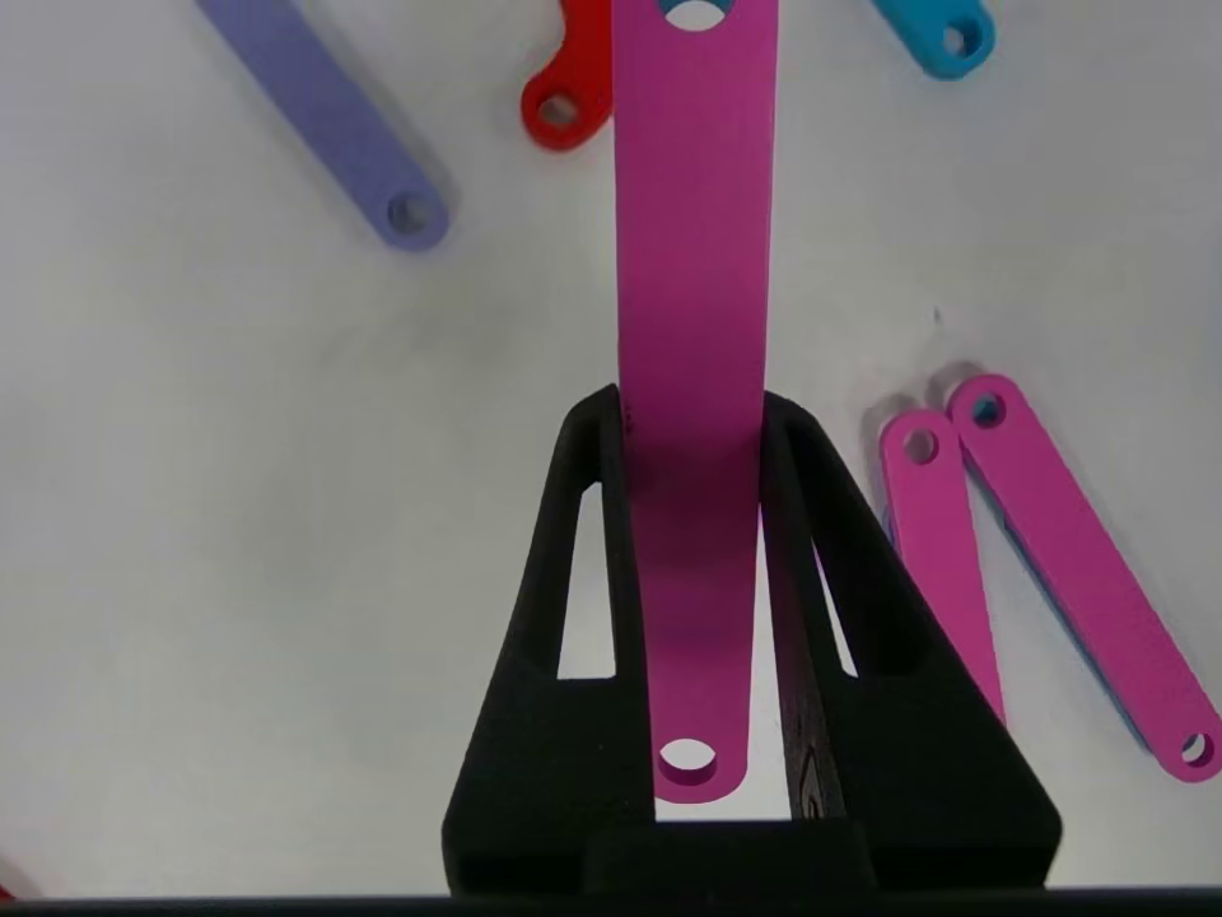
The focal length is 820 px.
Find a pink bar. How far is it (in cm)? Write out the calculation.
Position in the image: (693, 255)
Edge pixels: (621, 401), (763, 401)
Size in pixels = 763 - 621 = 142 px
Real size ≈ 2.0 cm
Depth = focal length · real size / size in pixels = 820 · 2.0 / 142 = 11.5 cm
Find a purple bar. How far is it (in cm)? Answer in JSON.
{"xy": [334, 121], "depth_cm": 19.4}
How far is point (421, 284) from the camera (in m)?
0.20
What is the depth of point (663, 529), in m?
0.12
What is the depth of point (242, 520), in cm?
20.6
